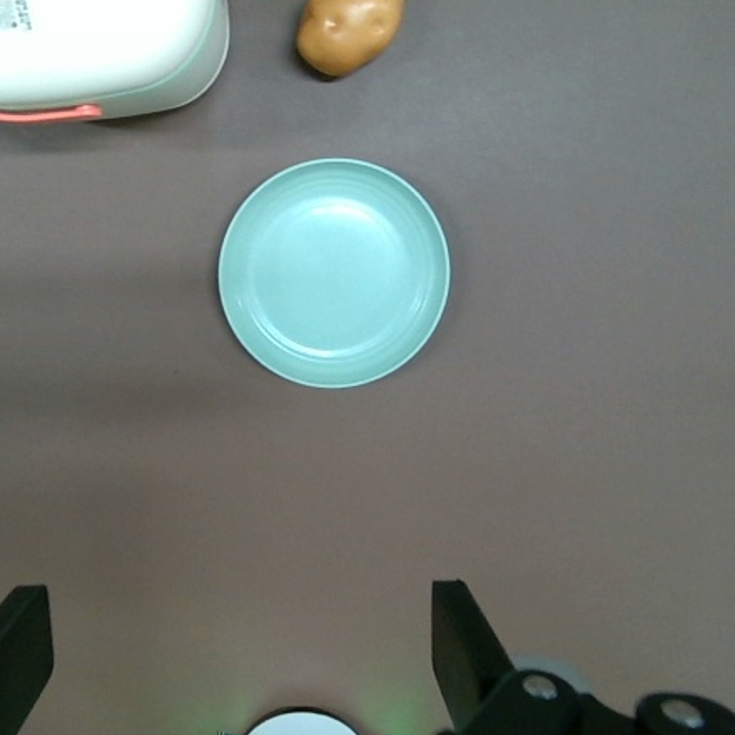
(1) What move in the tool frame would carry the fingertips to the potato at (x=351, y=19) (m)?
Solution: The fingertips will meet the potato at (x=351, y=19) after a gripper-frame move of 0.055 m to the right, 0.260 m up and 0.361 m forward.
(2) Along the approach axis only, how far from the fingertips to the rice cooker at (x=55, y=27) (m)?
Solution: The forward distance from the fingertips along the gripper's pointing direction to the rice cooker at (x=55, y=27) is 0.240 m.
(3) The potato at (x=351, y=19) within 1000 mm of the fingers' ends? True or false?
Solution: true
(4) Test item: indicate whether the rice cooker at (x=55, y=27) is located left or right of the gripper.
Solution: For alignment with the rice cooker at (x=55, y=27), the direction of travel is left.
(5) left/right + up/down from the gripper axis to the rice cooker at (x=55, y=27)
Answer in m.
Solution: The sideways and vertical offset from the gripper's axis to the rice cooker at (x=55, y=27) is 0.125 m to the left and 0.212 m up.
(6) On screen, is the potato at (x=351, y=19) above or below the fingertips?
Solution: The potato at (x=351, y=19) appears above the fingertips in the picture.
